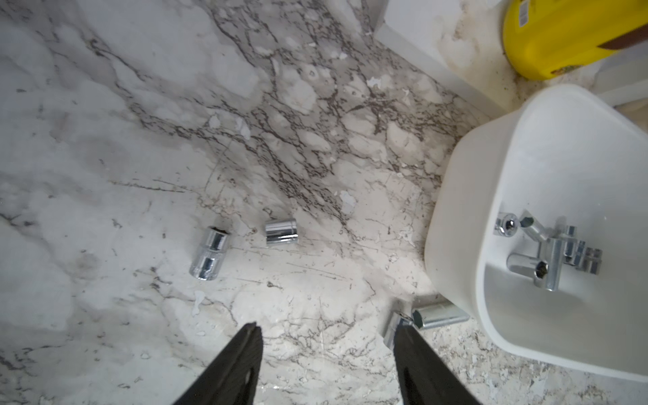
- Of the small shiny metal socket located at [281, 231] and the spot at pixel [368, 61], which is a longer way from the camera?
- The spot at pixel [368, 61]
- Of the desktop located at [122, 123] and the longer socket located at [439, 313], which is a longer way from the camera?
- The longer socket
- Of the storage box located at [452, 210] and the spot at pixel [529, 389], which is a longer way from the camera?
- The spot at pixel [529, 389]
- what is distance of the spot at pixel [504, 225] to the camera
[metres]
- 0.191 metres
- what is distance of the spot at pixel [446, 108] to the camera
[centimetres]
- 19.6 centimetres
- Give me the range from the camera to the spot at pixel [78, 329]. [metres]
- 0.137 metres
